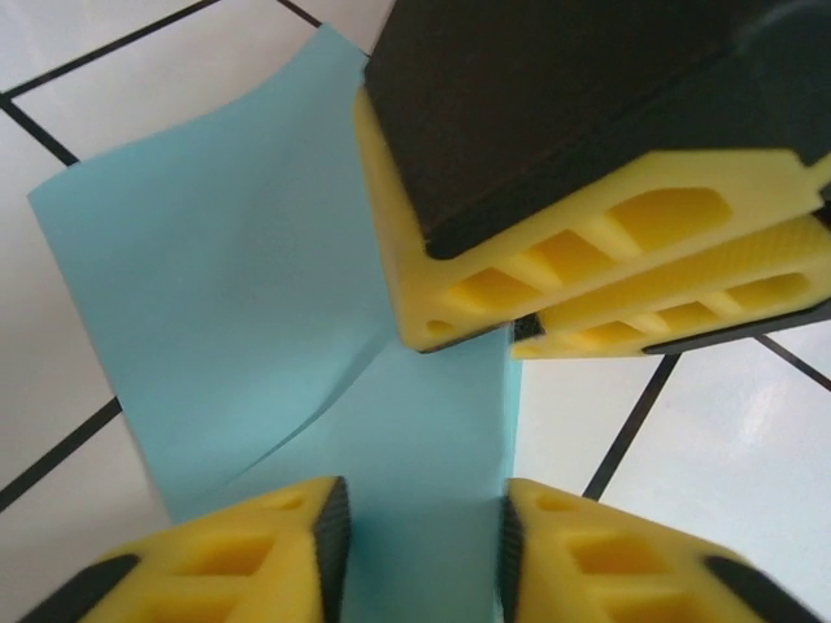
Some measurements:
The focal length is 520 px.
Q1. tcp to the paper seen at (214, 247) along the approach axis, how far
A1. The paper seen at (214, 247): 0.066 meters.

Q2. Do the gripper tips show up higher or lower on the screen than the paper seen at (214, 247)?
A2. In the 2D image, the gripper tips appear lower than the paper seen at (214, 247).

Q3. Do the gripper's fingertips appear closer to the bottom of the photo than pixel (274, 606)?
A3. No.

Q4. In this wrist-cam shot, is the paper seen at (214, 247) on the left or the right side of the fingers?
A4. Easy: left.

